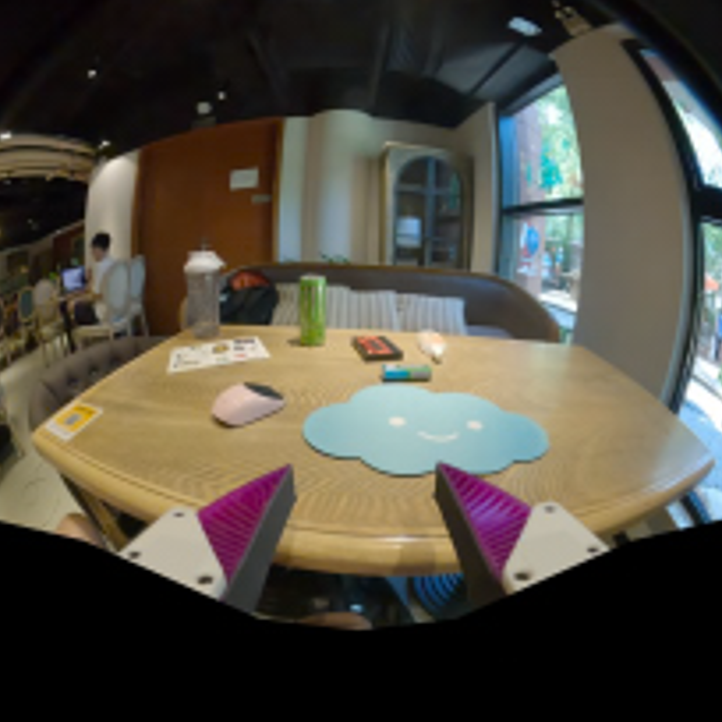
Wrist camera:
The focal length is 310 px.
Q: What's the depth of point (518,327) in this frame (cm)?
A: Close to 143.7 cm.
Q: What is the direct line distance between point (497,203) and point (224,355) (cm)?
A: My estimate is 251.6 cm.
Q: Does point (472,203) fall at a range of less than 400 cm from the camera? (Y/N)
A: Y.
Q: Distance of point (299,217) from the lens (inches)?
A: I'd say 117.1 in.
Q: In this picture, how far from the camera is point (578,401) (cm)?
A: Point (578,401) sits about 44.8 cm away.
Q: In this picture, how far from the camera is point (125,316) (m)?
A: The camera is 2.359 m from point (125,316).
